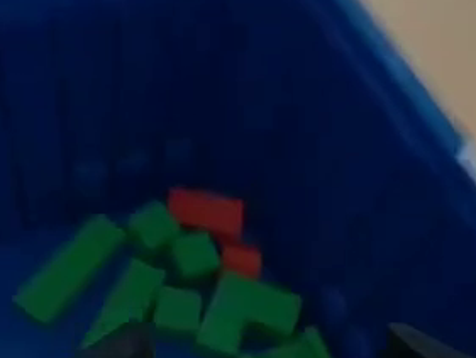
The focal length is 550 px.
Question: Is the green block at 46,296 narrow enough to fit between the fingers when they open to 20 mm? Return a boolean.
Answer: false

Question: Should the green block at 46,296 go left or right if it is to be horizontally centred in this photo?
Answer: right

